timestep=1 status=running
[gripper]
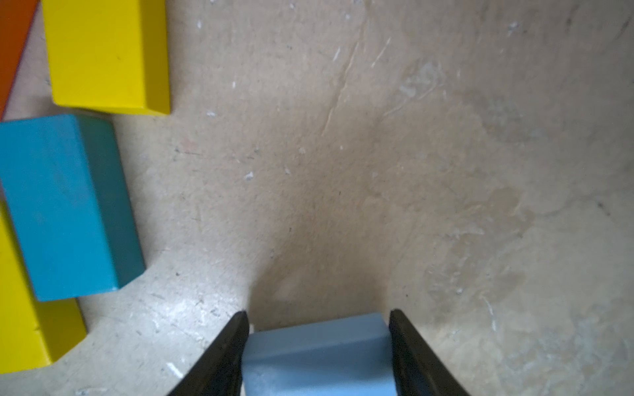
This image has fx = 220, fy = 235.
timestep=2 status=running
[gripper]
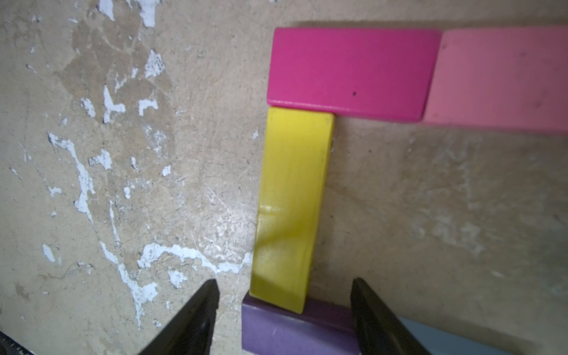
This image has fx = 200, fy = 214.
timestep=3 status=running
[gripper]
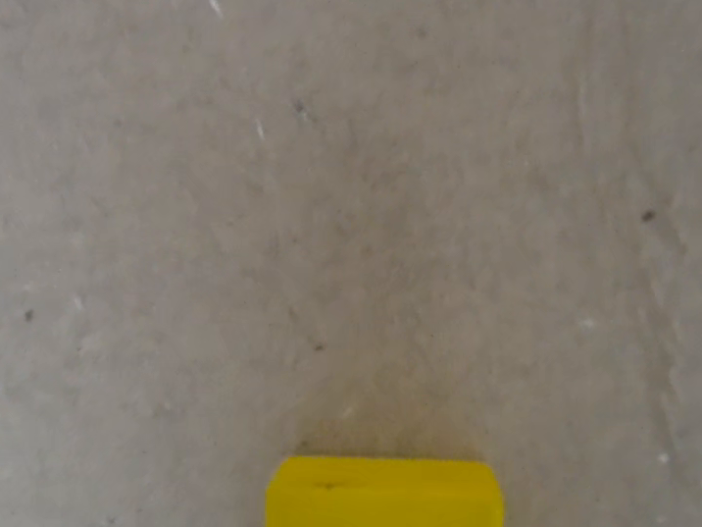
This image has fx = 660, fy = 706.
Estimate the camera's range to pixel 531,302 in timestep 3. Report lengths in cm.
9 cm
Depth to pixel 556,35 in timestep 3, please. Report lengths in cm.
10 cm
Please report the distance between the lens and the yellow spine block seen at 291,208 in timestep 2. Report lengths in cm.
9 cm
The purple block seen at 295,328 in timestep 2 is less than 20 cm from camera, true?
yep
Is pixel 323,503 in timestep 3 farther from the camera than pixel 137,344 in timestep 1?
nope
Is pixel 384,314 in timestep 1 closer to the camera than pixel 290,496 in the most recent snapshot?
nope
